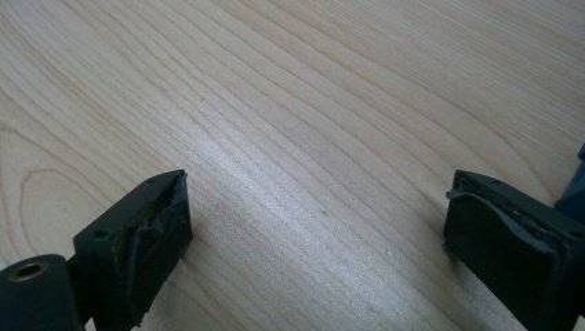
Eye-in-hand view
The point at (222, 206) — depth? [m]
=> 0.106 meters
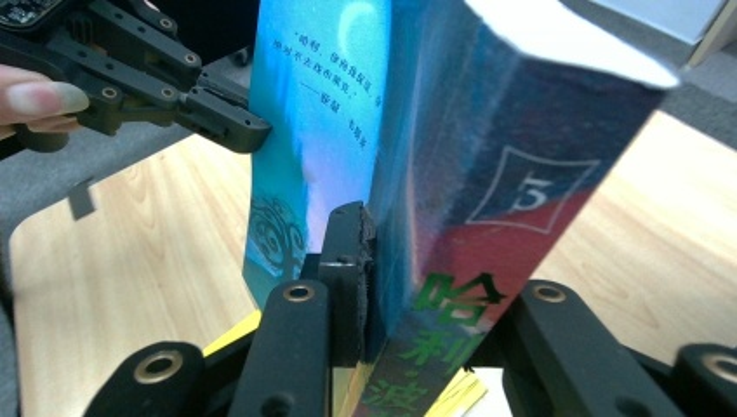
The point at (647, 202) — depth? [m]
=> 0.314 meters
